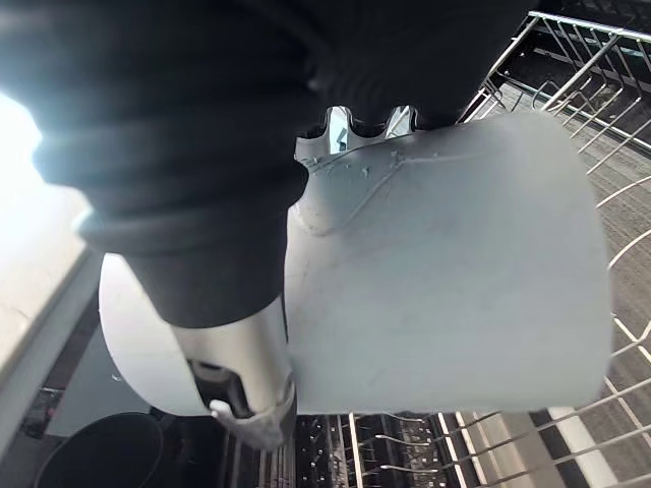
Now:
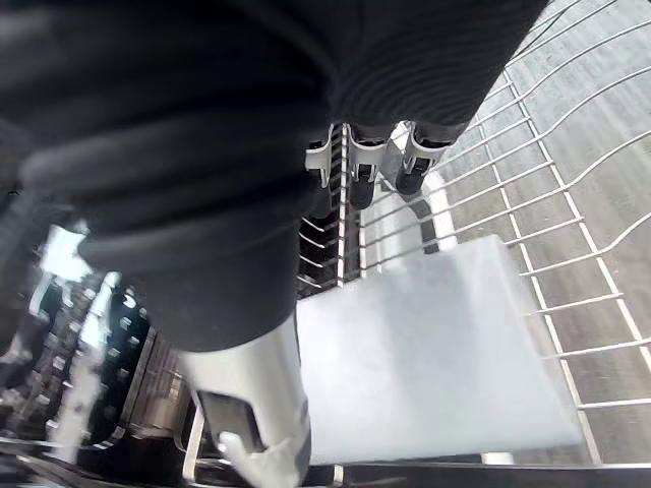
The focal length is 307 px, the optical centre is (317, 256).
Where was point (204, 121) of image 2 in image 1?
on the gripper
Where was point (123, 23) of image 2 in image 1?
on the gripper
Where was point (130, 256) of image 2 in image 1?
on the gripper
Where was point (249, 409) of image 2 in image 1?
on the gripper
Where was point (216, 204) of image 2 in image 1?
on the gripper
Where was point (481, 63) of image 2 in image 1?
on the gripper
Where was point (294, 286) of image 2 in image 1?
on the gripper
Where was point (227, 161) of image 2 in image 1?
on the gripper
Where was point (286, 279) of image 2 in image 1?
on the gripper
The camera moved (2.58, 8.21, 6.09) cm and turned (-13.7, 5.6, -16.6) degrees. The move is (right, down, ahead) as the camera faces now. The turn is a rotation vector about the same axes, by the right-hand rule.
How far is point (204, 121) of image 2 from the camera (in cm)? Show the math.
Same point in image 1: it moves with the camera, so can't triangulate
Estimated depth ≈ 4.1 cm
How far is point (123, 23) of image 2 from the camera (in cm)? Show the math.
Same point in image 1: it moves with the camera, so can't triangulate
Estimated depth ≈ 3.7 cm
